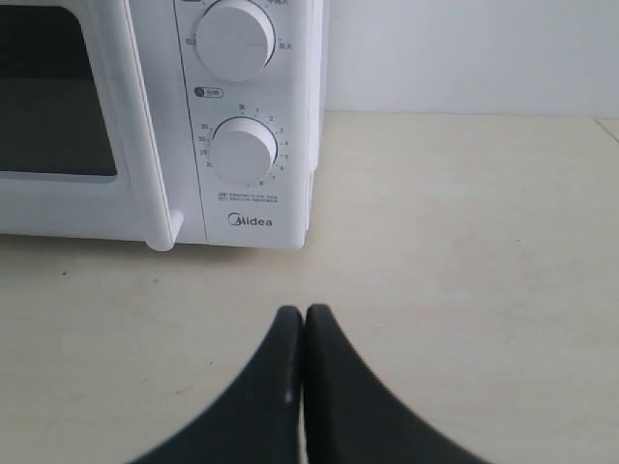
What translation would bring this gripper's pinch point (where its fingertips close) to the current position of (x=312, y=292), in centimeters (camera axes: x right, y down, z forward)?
(0.2, 2.7, 24.8)

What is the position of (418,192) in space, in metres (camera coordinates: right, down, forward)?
(0.113, -0.021, 0.492)

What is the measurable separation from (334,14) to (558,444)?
51.1 centimetres

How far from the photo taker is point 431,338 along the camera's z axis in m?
0.33

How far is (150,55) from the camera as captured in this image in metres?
0.32

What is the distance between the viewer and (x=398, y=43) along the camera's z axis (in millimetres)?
612

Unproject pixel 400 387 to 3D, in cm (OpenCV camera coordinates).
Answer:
(5.7, 10.7, 29.6)

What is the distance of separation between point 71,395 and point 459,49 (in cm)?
56.1

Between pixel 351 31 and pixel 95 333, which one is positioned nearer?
pixel 95 333

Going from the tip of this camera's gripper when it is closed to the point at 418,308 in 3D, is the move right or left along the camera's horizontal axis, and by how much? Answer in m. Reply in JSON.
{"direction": "right", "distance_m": 0.080}

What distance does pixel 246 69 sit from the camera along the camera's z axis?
29.8cm

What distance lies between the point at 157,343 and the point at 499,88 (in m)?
0.53

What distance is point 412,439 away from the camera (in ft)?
0.21

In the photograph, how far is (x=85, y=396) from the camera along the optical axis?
11.62 inches

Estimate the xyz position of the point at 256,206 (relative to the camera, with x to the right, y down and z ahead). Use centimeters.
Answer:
(-3.9, -0.6, 36.5)

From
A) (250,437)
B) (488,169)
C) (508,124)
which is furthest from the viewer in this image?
(508,124)

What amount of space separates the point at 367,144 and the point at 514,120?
0.22 m

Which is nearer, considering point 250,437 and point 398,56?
point 250,437

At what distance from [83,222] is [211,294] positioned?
0.12 metres

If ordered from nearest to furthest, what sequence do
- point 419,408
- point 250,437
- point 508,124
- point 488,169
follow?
point 250,437, point 419,408, point 488,169, point 508,124

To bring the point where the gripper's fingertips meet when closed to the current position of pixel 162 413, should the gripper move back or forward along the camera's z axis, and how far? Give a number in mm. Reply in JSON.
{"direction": "forward", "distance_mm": 159}

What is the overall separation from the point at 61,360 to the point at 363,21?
0.49 metres

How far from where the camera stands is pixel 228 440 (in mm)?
65

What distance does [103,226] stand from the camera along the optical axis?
14.97 inches

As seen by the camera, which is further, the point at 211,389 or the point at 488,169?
the point at 488,169

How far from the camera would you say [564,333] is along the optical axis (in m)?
0.33

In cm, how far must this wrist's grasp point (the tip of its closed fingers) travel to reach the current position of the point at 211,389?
19.6
